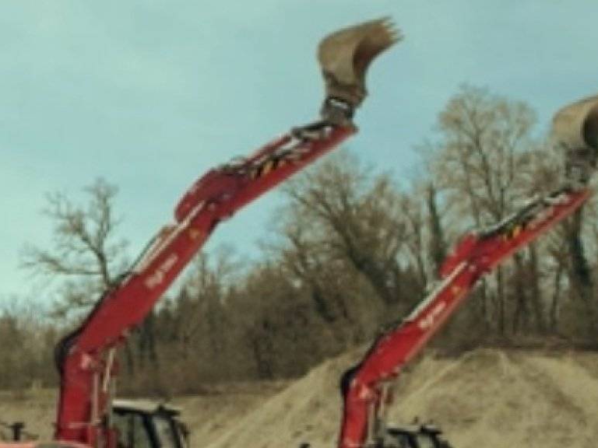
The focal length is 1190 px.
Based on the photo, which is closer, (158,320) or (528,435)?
(528,435)

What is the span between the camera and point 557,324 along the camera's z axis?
5300cm

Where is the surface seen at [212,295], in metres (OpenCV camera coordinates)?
(-5.01, 4.15, 68.67)

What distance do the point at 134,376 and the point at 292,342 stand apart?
8.10m

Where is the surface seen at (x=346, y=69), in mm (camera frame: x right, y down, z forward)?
(593, -1945, 14952)

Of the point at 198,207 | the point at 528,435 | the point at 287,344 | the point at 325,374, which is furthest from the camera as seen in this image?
the point at 287,344

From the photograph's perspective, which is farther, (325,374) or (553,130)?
(325,374)

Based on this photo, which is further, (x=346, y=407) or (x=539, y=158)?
(x=539, y=158)

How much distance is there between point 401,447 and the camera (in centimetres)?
2084

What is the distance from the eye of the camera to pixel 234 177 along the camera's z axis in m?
15.0

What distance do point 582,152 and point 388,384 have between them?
4.43m

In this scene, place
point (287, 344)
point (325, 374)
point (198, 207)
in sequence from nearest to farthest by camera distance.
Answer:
point (198, 207), point (325, 374), point (287, 344)

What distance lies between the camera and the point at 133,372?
6043 cm

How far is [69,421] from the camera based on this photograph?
45.3 ft

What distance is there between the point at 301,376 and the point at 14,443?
4345 cm

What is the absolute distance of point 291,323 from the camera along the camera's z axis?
59.7 metres

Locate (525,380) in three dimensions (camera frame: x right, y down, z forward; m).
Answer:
(8.04, 5.58, 42.13)

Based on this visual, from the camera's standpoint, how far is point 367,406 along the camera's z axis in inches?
687

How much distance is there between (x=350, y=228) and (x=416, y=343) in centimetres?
4282

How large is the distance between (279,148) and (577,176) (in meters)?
4.70

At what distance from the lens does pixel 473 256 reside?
17.7 metres

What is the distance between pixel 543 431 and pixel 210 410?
712 inches

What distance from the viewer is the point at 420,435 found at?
71.1 ft
